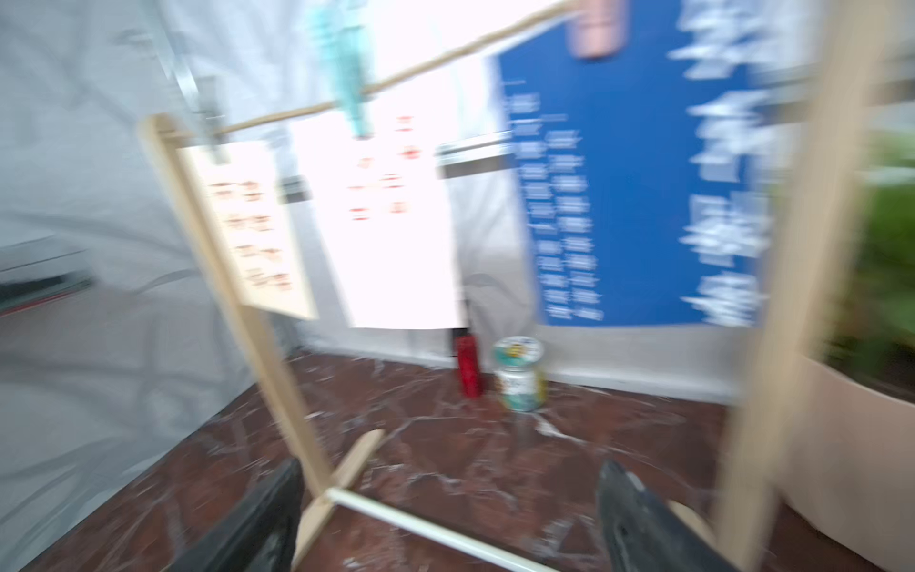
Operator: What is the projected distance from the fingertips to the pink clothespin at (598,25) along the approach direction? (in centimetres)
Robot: approximately 9 cm
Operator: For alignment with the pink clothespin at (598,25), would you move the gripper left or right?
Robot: right
